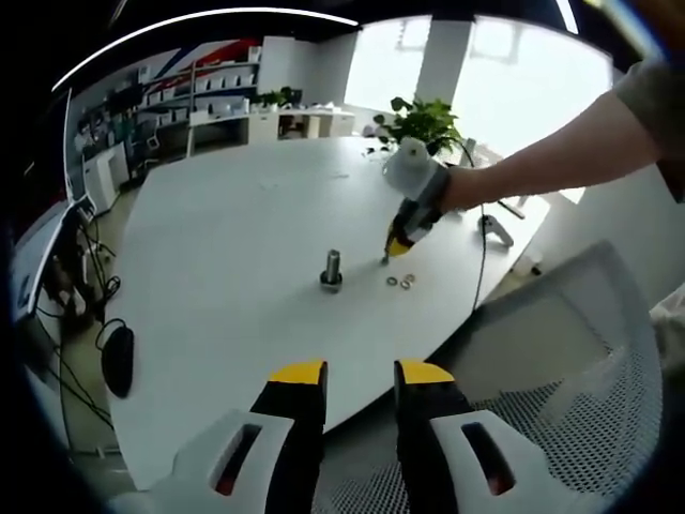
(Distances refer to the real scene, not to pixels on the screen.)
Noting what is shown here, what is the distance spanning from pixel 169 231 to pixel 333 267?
0.412 meters

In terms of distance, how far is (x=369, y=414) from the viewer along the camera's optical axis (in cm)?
23.1

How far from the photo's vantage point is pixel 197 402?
7.13 inches

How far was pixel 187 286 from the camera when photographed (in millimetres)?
300

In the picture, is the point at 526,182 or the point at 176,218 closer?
the point at 526,182

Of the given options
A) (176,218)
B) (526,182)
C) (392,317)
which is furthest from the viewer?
(176,218)

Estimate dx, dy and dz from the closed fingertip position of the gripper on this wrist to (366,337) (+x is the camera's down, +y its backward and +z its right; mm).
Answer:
(54, -177, 15)

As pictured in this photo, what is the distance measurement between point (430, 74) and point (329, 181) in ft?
9.071

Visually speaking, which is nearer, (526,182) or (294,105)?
(526,182)

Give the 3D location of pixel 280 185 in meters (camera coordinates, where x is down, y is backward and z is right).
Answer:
(-0.222, -0.613, -0.225)

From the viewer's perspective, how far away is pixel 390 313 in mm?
339

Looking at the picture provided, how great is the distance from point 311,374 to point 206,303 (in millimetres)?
287

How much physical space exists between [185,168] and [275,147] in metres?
0.447

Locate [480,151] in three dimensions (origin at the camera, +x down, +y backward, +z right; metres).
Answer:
(-1.320, -2.205, 1.468)

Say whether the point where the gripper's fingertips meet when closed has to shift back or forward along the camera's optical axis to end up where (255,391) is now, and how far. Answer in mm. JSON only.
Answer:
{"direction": "forward", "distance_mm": 91}

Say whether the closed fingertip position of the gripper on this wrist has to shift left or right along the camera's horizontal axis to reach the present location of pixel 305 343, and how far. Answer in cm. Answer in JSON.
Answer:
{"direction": "left", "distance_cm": 6.6}

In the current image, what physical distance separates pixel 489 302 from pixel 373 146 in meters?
1.112

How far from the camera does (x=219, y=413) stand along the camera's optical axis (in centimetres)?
18.1

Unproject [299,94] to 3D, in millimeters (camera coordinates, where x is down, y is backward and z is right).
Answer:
(-2762, -2926, -969)

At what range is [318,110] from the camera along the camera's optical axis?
109.66 inches

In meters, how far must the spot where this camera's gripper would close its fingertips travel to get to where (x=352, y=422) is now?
0.170

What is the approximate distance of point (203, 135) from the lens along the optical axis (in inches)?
133.88

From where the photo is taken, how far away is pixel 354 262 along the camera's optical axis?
16.20 inches

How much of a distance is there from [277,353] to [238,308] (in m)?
0.095

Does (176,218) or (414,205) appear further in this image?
(176,218)

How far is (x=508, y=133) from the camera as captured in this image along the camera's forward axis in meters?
1.875

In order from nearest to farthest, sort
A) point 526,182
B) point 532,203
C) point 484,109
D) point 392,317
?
1. point 526,182
2. point 392,317
3. point 532,203
4. point 484,109
